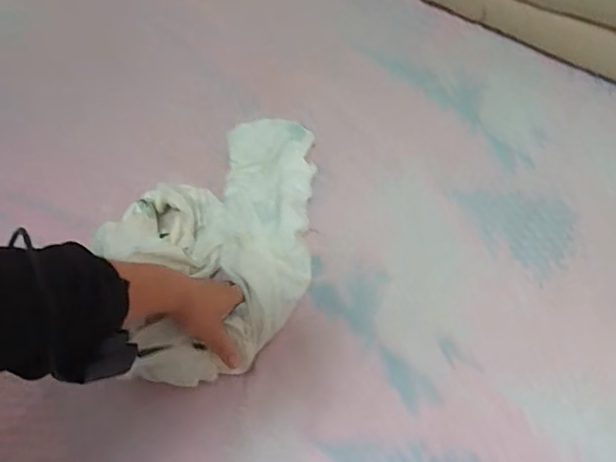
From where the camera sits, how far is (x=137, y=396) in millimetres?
563

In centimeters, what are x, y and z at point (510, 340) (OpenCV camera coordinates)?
(27.1, 14.6, 58.6)

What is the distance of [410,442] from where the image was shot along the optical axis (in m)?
0.533

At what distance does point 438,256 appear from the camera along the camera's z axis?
633mm

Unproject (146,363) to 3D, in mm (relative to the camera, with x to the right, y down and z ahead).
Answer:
(-183, 151, 532)

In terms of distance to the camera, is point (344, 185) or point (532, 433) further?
point (344, 185)

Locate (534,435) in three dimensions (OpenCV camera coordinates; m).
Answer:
(0.277, 0.251, 0.535)

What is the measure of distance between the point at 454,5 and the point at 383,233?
1.529 feet

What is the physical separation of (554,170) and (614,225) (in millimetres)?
118

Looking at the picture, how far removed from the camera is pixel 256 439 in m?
0.545

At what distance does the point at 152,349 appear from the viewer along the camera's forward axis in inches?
20.97

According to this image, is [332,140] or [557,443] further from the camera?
[332,140]

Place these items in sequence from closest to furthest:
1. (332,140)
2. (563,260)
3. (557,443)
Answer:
(557,443) < (563,260) < (332,140)

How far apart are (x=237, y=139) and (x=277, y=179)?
108mm

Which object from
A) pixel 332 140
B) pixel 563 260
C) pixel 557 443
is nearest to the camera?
pixel 557 443

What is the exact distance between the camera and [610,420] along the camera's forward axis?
543 millimetres

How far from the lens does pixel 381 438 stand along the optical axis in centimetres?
53.7

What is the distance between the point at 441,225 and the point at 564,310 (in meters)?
0.203

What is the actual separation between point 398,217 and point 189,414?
0.381 meters

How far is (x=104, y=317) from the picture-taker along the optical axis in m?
0.417

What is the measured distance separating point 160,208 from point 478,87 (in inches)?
21.51

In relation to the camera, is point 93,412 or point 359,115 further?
point 359,115

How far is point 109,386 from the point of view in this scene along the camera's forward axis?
565 mm
